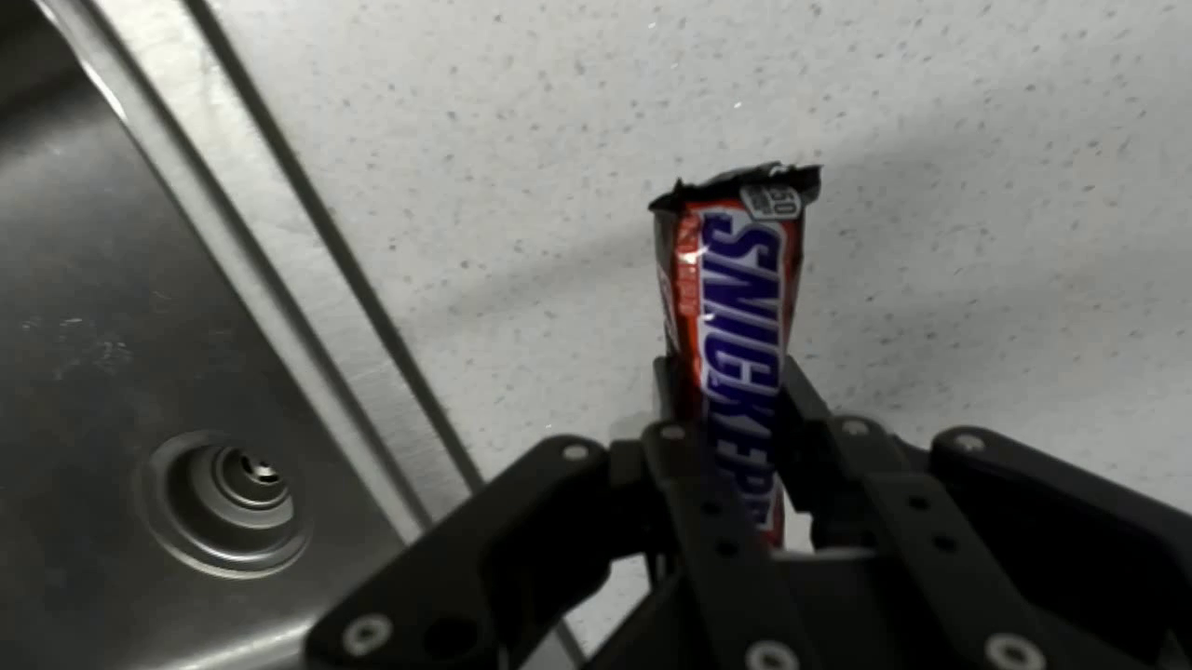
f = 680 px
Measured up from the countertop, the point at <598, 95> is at 0 millimetres.
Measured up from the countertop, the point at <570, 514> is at 154 millimetres.
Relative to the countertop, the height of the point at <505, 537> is 167 millimetres.
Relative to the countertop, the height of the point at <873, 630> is 186 millimetres.
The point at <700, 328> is 119 millimetres above the countertop.
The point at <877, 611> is 183 millimetres above the countertop.
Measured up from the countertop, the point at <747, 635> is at 193 millimetres.
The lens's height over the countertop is 249 millimetres.
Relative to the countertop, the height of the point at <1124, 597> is 170 millimetres.
